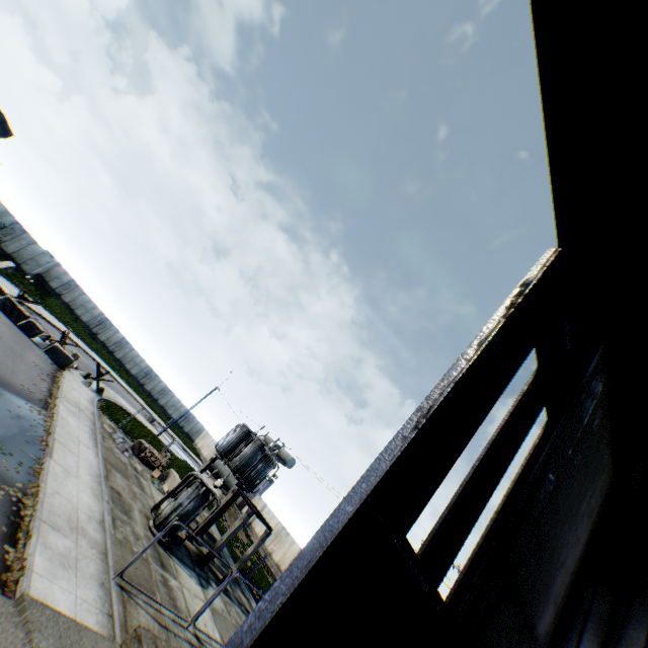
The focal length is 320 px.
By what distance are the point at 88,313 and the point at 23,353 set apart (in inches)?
1434

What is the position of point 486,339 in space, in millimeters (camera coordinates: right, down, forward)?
(2363, 228, 4711)

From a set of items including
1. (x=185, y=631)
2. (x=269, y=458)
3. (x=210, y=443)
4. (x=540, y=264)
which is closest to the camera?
(x=540, y=264)

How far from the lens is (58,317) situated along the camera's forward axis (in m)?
36.8

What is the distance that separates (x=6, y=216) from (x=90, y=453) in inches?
1334

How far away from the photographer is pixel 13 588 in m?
6.93

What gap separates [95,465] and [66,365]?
1213 cm

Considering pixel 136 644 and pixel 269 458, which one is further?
pixel 269 458

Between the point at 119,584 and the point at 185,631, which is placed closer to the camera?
the point at 119,584

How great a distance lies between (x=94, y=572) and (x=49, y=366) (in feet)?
54.4

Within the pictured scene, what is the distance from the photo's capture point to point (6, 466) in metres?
9.80

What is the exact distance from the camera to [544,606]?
6.03m

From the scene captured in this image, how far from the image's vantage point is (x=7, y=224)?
34.2 metres

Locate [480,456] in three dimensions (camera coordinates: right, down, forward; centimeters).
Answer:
(255, 215, 528)

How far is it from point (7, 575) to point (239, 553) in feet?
84.1

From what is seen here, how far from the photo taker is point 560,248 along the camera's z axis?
229 inches

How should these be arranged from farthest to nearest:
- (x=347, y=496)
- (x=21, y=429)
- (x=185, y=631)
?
(x=21, y=429) > (x=185, y=631) > (x=347, y=496)

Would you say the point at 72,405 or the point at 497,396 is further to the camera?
the point at 72,405

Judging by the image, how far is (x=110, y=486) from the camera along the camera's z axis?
14.7 metres

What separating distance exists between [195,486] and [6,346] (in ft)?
40.6

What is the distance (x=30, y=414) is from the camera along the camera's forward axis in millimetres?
13656

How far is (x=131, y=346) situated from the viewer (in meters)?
53.3

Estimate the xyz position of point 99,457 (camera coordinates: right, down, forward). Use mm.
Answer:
(-11183, 6639, 16156)
